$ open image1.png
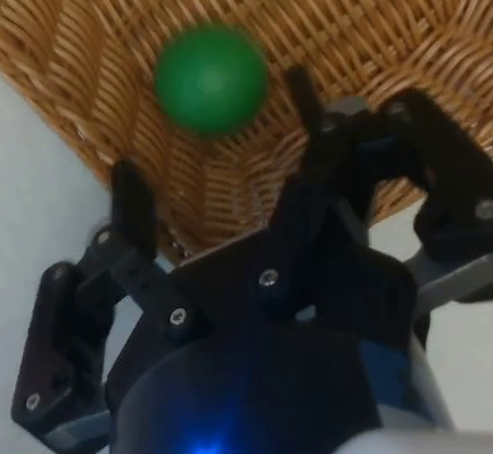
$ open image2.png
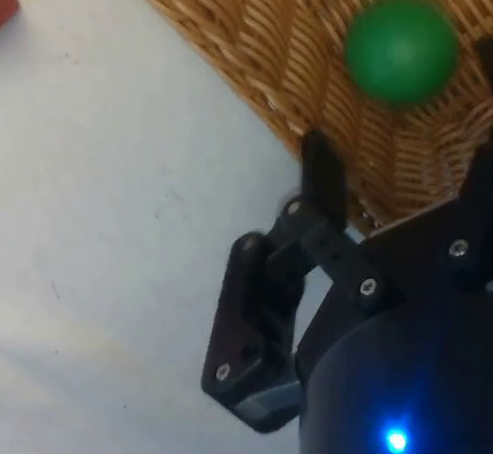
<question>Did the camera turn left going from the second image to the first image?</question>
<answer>no</answer>
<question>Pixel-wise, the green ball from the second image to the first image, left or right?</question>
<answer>left</answer>
